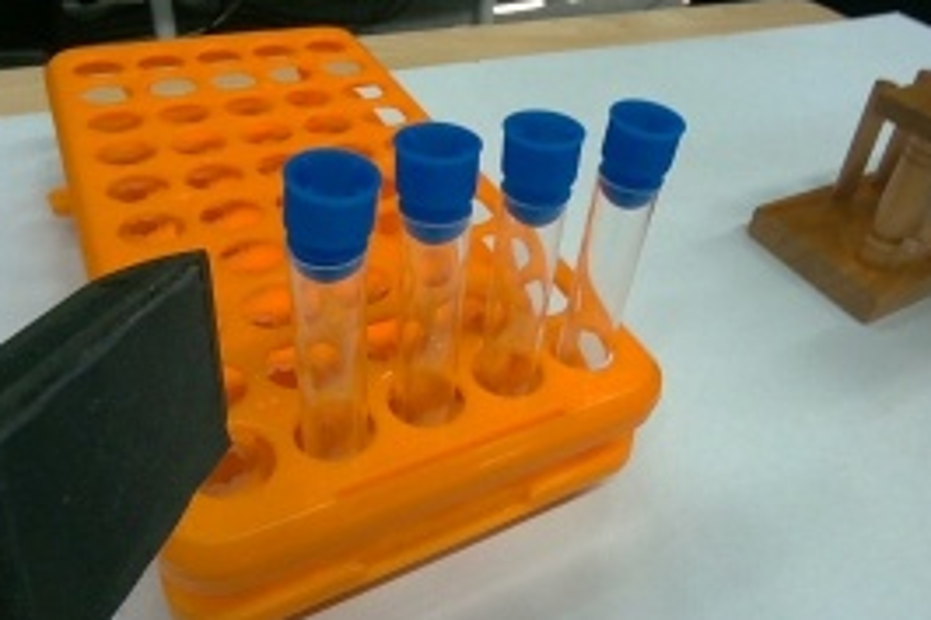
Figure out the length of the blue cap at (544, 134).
2.3 centimetres.

